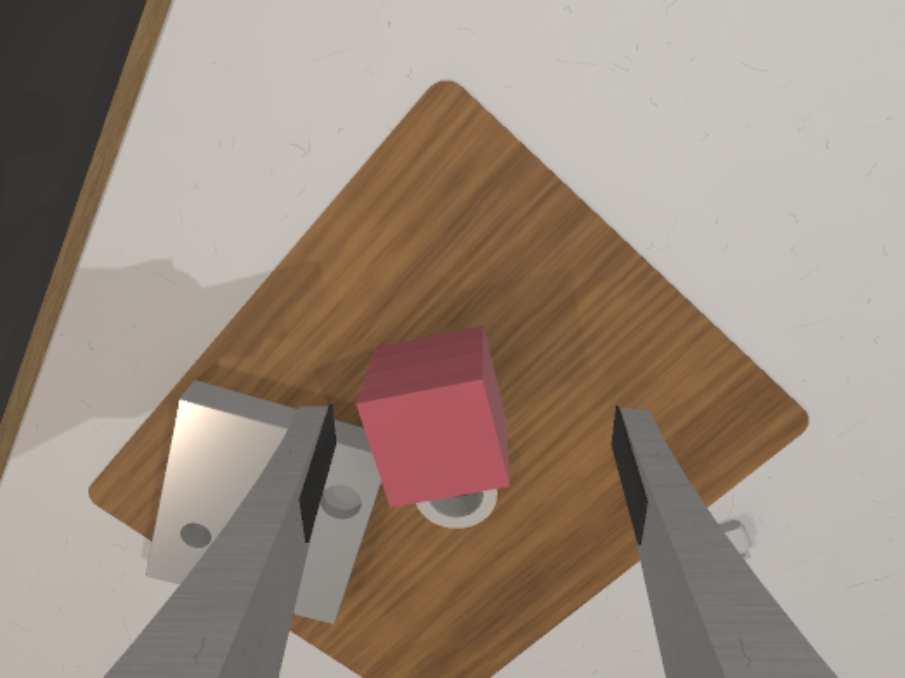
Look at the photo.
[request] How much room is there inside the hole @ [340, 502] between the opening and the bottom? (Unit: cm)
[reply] Approx. 0.8 cm
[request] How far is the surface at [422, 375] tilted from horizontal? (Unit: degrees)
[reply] Approx. 90°
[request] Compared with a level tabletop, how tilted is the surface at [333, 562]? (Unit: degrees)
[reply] Approx. 0°
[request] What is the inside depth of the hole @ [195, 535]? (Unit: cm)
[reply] Approx. 1.5 cm
